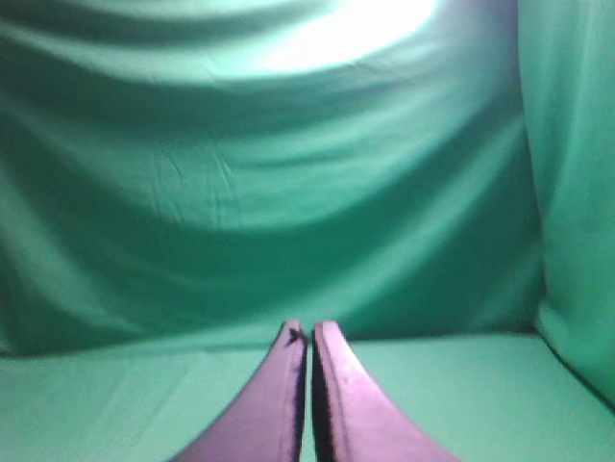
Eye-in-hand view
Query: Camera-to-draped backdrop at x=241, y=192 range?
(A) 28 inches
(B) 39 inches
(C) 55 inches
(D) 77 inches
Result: A
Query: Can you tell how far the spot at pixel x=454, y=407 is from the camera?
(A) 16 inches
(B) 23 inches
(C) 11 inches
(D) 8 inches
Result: B
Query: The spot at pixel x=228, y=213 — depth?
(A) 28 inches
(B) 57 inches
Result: A
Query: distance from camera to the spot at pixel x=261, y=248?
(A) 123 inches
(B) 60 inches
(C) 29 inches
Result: C
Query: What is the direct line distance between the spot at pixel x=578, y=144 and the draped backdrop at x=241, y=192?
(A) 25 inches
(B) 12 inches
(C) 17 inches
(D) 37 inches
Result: C
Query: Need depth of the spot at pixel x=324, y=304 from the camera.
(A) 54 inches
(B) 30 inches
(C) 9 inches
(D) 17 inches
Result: B
